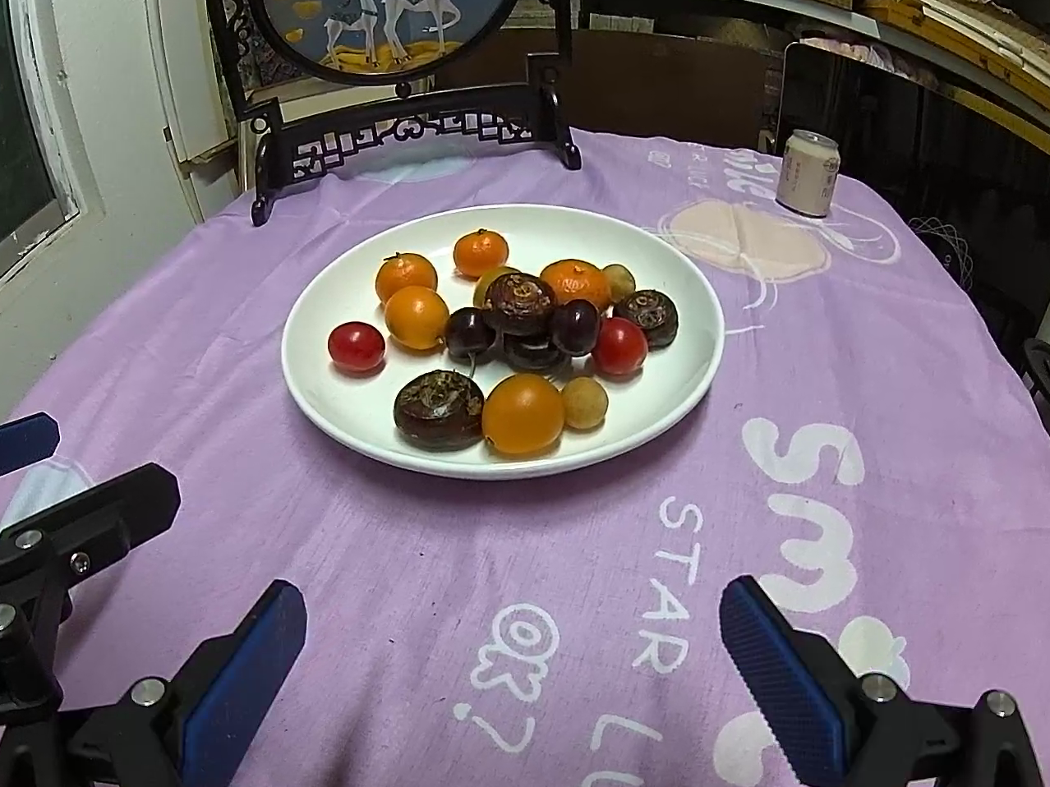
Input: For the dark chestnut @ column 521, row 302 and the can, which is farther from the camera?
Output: the can
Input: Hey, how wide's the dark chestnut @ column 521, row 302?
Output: ~1.4 inches
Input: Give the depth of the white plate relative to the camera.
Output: ~10.1 inches
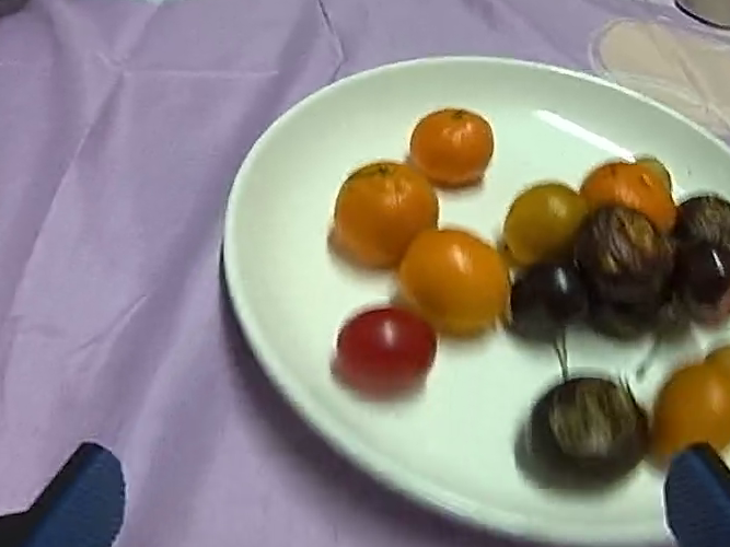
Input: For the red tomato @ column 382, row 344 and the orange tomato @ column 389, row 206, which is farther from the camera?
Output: the orange tomato
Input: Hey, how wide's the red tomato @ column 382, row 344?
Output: ~1.3 inches
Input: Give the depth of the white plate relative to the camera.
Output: ~8.5 inches
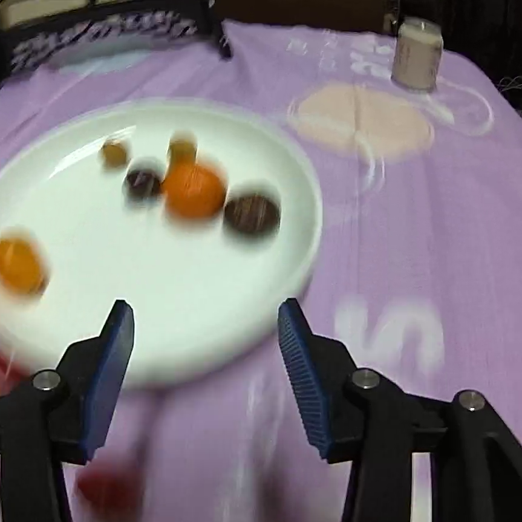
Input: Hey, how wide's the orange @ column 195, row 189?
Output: ~1.7 inches
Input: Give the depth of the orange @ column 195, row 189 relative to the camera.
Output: ~9.8 inches
